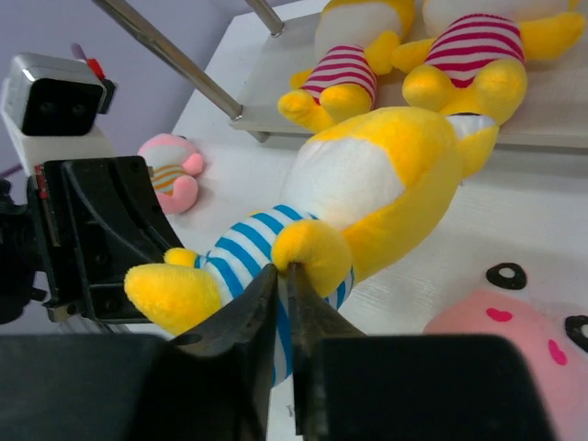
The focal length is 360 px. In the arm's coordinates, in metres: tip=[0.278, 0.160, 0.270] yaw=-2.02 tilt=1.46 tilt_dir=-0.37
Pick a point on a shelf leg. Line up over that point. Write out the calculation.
Shelf leg: pixel (156, 46)
Spot straight below the gripper: (448, 363)
Error right in the image ≈ -0.205 m
Error up in the image ≈ 0.355 m
Image right, in the arm's axes = (cos(yaw), sin(yaw)) = (cos(-2.02), sin(-2.02)) = (-0.434, -0.901)
Image up, in the arm's axes = (-sin(yaw), cos(yaw)) = (0.901, -0.434)
Move = error right * image right + error up * image up = -0.205 * (-0.434, -0.901) + 0.355 * (0.901, -0.434) = (0.409, 0.031) m
New position = tip + move = (0.278, 0.160) + (0.409, 0.031) = (0.687, 0.191) m
Distance to move = sqrt(0.409^2 + 0.031^2) = 0.410 m
Already lined up (within 0.02 m)? 0.410 >= 0.02, so no
